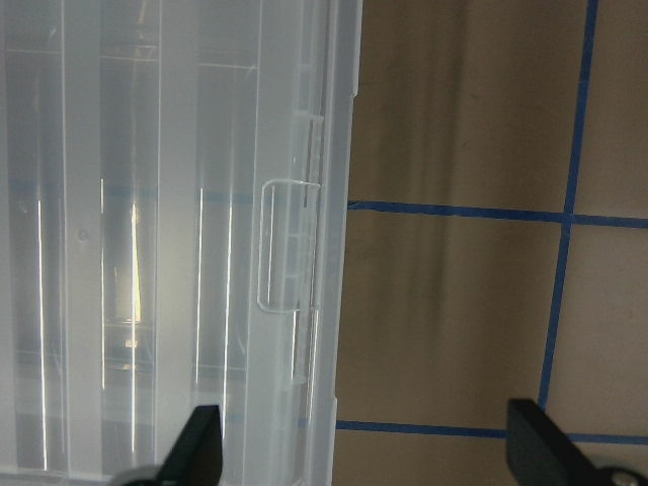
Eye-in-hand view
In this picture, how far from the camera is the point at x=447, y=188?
0.472 m

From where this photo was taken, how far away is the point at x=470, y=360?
0.499 m

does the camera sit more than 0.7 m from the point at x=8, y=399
no

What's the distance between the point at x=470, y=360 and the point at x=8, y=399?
0.432 m

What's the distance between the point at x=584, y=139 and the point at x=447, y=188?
0.143 m

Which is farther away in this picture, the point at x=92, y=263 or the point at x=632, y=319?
the point at x=632, y=319

